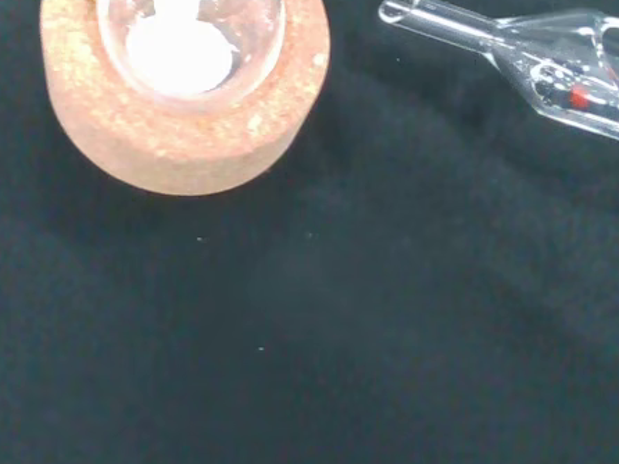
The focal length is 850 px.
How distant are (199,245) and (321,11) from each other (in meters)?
0.076

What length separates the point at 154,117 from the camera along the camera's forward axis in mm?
224

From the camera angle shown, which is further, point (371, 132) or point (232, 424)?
point (371, 132)

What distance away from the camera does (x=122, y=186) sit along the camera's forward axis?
24.6 centimetres

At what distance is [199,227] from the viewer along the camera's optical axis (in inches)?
9.76

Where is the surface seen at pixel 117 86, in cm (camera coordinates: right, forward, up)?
(-5.1, 22.3, 3.8)

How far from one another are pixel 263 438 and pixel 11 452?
0.217 feet

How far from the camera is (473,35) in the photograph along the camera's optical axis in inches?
10.75

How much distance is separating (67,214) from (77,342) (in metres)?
0.037

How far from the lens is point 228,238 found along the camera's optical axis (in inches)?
9.81

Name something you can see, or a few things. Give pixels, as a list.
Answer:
- cork ring [183,120]

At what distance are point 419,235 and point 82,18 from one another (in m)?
0.117

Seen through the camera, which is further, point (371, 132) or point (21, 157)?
point (371, 132)

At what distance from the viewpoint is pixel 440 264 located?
10.38 inches

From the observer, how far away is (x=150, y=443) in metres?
0.227

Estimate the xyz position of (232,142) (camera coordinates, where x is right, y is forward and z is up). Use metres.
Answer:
(-0.021, 0.227, 0.024)

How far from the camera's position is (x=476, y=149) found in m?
0.279
